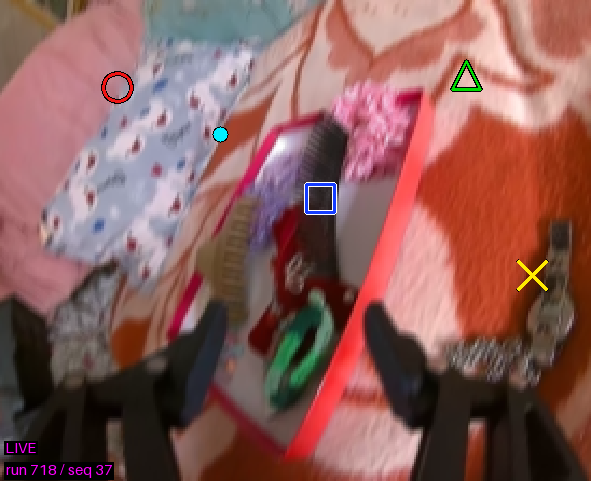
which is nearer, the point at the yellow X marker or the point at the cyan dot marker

the point at the yellow X marker

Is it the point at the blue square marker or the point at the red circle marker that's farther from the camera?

the point at the red circle marker

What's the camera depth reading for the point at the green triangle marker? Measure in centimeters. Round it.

21 centimeters

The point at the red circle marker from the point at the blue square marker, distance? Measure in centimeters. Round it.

60 centimeters

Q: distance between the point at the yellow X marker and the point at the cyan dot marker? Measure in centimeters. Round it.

57 centimeters

